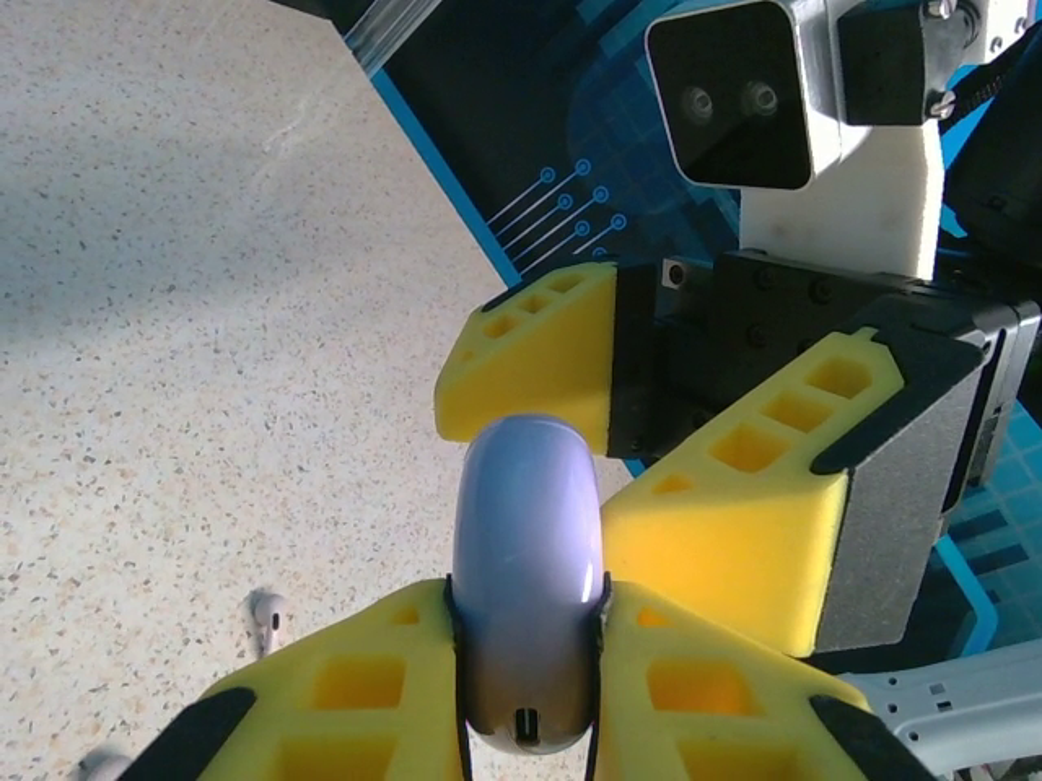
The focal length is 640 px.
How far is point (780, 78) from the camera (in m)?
0.131
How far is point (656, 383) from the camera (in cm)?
19.7
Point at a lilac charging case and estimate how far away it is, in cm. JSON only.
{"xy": [525, 554], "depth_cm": 7.7}
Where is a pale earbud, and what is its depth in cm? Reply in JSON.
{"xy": [264, 615], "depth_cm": 30.6}
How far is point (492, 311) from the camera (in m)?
0.176
